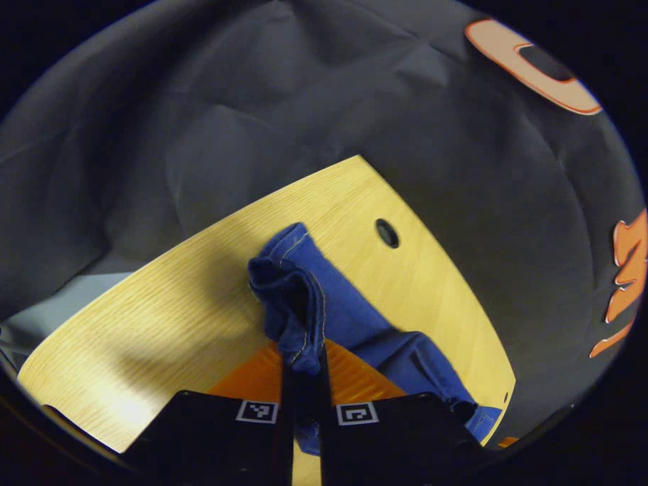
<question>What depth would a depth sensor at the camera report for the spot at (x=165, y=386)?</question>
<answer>Around 3.6 inches.</answer>
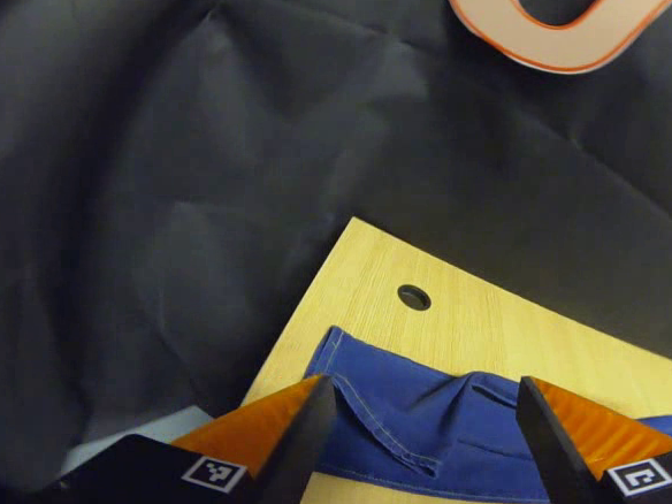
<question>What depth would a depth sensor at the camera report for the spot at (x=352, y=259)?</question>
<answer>Around 23.5 inches.</answer>
